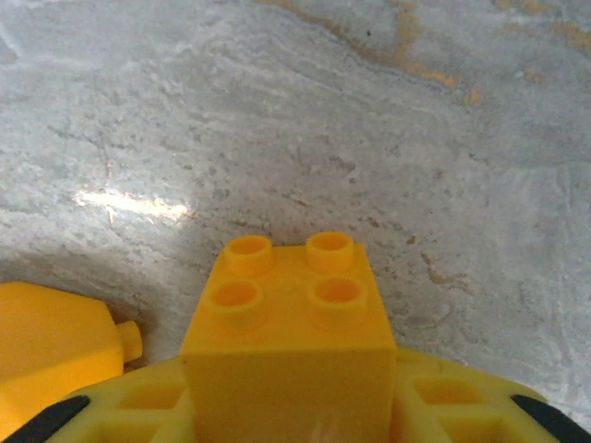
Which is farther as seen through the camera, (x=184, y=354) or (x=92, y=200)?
(x=92, y=200)

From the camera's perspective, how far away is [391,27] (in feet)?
0.204

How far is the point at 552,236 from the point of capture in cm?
7.7

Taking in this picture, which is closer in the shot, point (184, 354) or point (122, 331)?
point (184, 354)

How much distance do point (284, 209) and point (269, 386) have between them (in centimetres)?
3.5

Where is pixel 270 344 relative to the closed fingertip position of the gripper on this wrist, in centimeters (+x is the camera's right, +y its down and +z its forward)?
(-0.5, -1.7, -3.9)

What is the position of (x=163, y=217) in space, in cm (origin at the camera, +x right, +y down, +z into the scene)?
(-2.9, -0.1, 7.9)

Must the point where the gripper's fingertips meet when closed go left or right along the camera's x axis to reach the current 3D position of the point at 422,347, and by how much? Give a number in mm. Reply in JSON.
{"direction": "right", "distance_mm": 31}

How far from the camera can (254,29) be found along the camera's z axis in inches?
2.49

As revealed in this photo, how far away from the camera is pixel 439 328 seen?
88mm

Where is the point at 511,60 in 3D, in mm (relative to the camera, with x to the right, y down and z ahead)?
(38, -29, 63)

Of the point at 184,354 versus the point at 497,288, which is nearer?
the point at 184,354

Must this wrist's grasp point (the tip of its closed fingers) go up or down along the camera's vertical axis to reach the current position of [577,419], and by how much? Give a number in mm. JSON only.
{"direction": "down", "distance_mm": 19}

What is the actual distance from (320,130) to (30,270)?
0.254ft

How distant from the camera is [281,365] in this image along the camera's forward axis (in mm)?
55

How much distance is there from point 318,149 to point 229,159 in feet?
0.059

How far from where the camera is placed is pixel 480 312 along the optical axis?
3.37 inches

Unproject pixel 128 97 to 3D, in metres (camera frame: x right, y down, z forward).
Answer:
(-0.032, -0.024, 0.069)

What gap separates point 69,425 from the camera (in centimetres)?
5.6

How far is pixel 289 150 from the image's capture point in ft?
0.236

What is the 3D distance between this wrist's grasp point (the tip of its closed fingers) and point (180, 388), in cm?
3.3

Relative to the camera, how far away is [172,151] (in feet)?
0.240

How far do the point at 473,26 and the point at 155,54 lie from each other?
57mm

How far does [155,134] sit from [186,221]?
0.064 ft
